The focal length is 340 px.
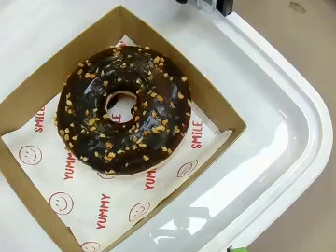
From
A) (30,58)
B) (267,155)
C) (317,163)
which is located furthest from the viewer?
(30,58)

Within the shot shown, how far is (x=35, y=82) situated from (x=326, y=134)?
214 mm

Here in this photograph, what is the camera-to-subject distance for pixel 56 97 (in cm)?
25.5

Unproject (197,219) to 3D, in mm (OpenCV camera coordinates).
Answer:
(22, 65, 231)

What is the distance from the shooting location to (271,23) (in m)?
0.272

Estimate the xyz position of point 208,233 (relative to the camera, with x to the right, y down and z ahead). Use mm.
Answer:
(29, 72, 222)

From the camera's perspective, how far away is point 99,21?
0.777 ft

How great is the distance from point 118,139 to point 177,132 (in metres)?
0.037

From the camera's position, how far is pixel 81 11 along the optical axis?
0.901 feet

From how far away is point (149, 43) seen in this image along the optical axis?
248mm

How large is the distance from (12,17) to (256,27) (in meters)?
0.216

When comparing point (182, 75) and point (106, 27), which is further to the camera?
point (106, 27)

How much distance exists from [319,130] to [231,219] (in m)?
0.088

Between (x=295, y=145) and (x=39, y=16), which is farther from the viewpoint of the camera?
(x=39, y=16)

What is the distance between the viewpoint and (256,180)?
234 mm

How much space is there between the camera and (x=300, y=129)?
233mm

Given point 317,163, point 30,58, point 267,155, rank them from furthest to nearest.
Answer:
point 30,58, point 267,155, point 317,163

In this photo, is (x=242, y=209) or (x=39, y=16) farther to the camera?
(x=39, y=16)

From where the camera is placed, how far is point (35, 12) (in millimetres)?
278

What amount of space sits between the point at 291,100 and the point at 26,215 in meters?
0.214

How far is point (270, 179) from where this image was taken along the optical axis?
0.227 meters

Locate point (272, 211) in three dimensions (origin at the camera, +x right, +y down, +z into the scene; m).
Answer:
(0.070, 0.054, 0.210)

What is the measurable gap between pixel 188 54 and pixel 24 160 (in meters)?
0.152
